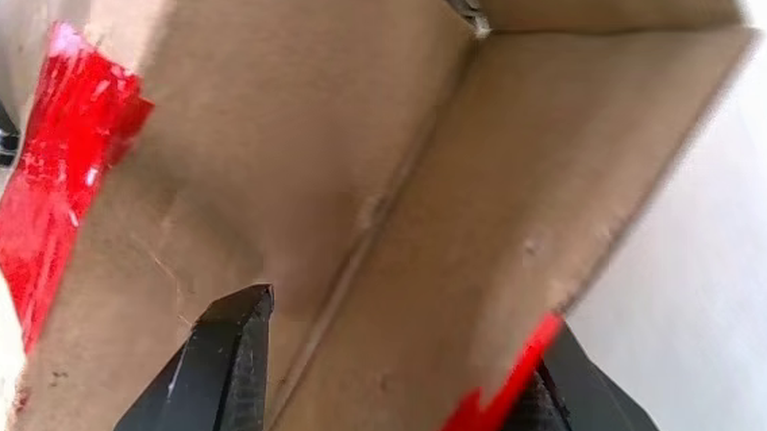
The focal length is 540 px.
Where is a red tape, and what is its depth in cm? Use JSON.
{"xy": [89, 111], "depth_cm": 7.7}
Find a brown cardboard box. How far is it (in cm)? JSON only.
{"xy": [369, 189], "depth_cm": 11.2}
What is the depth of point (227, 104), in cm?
8.3
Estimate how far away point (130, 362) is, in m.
0.091
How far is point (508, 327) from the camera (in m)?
0.066
